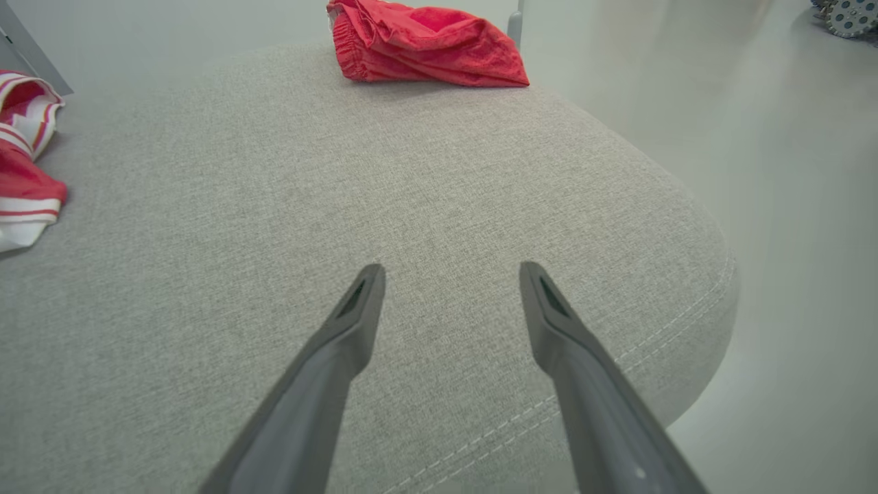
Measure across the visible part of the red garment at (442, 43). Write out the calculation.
True size ~ 15.4 cm
Opposite edges: (334, 38), (515, 47)
Apparent size = sqrt((515 - 334)**2 + (47 - 38)**2) = 181 px
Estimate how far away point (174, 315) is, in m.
0.159
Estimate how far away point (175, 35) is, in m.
0.591
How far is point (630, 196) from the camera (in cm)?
22.6
